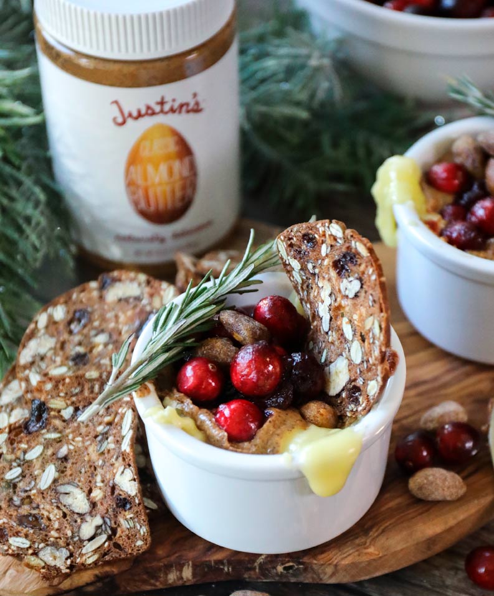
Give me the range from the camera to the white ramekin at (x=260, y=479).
It's roughly 44.0 cm from the lens.
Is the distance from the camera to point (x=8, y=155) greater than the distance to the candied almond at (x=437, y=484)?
yes
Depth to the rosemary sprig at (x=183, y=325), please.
I'd estimate 46.0 cm.
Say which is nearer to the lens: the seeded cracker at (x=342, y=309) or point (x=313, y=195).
Looks like the seeded cracker at (x=342, y=309).
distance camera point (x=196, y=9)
52.2 cm or so.
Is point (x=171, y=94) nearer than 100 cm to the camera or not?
yes
